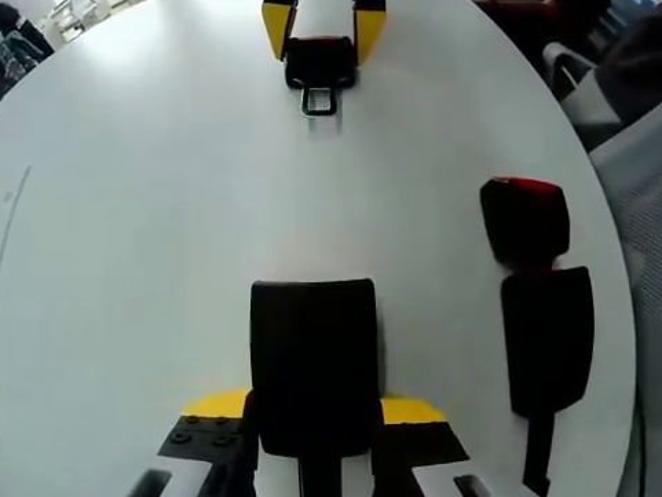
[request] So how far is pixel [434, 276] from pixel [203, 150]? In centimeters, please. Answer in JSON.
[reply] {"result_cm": 15.5}
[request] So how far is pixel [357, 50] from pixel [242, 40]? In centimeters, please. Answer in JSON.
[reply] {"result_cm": 11.8}
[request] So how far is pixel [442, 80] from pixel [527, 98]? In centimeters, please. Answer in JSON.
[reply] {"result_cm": 8.8}
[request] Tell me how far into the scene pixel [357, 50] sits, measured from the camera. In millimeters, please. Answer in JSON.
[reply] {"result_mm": 168}
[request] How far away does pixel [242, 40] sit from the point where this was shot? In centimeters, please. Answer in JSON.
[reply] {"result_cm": 20.9}
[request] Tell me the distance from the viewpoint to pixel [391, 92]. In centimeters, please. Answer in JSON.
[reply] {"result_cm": 18.2}
